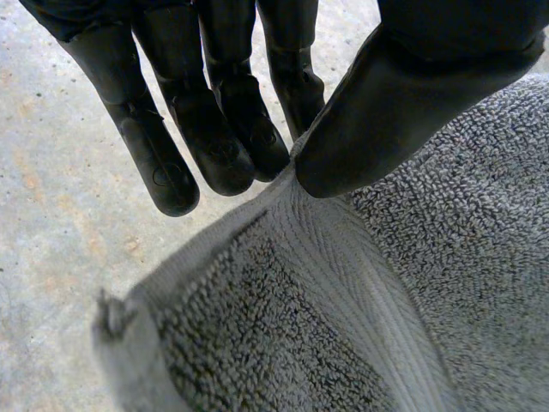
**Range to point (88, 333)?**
It's about 57.5 cm away.

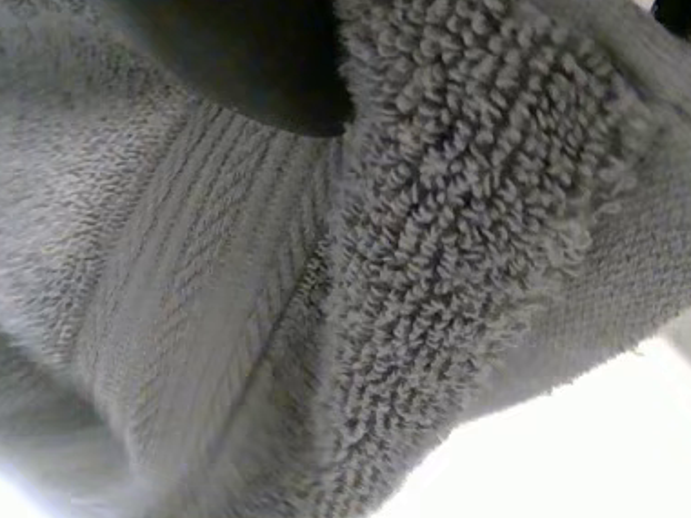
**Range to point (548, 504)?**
It's about 43.1 cm away.

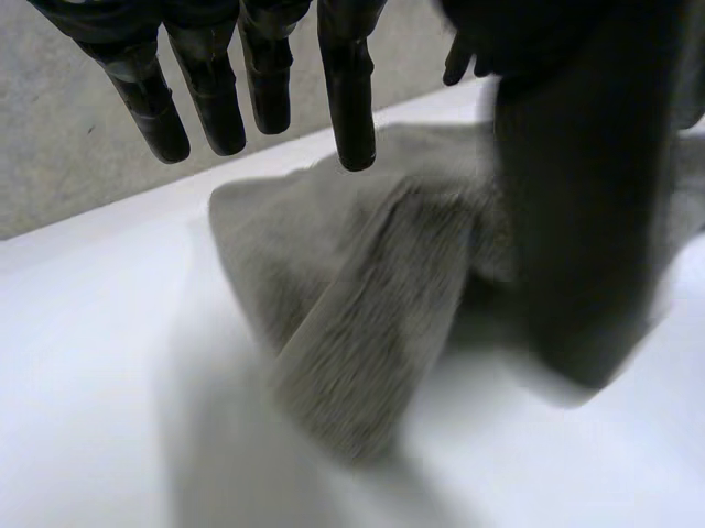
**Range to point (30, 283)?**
It's about 42.1 cm away.

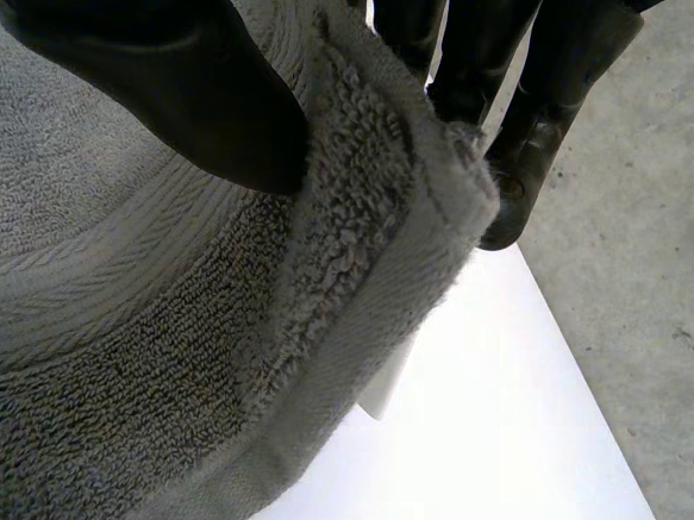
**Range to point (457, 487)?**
It's about 30.6 cm away.

